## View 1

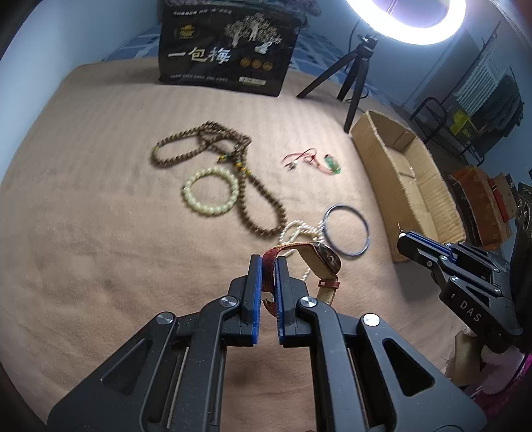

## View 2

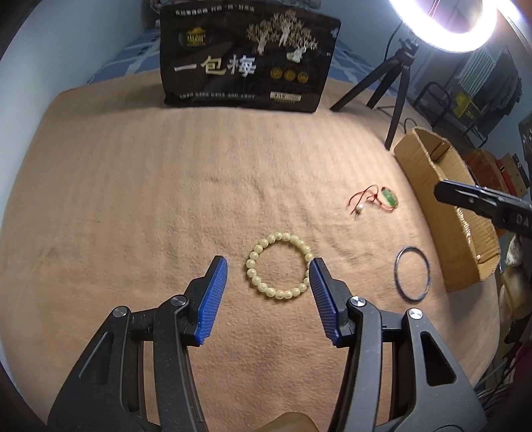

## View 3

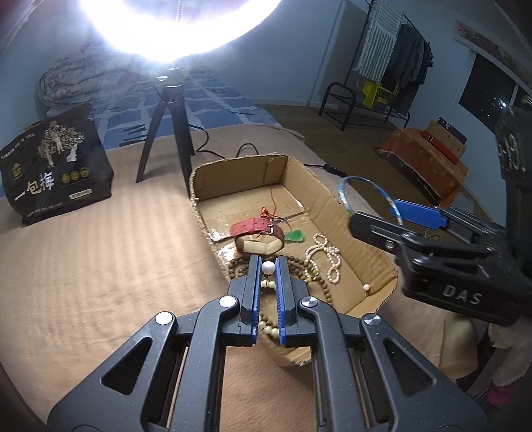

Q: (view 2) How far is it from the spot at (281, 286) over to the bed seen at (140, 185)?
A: Somewhere around 168 mm.
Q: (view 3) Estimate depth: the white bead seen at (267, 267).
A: I'd say 117 mm.
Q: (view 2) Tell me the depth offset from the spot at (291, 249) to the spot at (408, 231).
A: It's 39 mm farther away.
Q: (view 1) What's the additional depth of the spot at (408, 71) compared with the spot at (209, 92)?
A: The spot at (408, 71) is 939 mm farther back.
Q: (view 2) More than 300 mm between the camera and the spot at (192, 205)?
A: nope
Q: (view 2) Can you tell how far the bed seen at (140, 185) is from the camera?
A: Around 180 mm.
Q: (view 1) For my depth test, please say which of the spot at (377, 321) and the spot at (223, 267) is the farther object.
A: The spot at (223, 267) sits farther back.
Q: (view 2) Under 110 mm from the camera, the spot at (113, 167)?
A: nope
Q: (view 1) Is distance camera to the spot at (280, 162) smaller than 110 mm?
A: nope
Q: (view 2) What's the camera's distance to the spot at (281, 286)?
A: The spot at (281, 286) sits about 165 mm away.
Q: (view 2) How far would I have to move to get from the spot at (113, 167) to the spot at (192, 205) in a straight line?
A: About 113 mm apart.
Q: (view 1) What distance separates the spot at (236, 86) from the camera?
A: It's about 319 mm away.
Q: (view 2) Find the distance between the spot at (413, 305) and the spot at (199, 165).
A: ~293 mm
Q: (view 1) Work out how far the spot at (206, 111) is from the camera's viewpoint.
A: 277 mm from the camera.
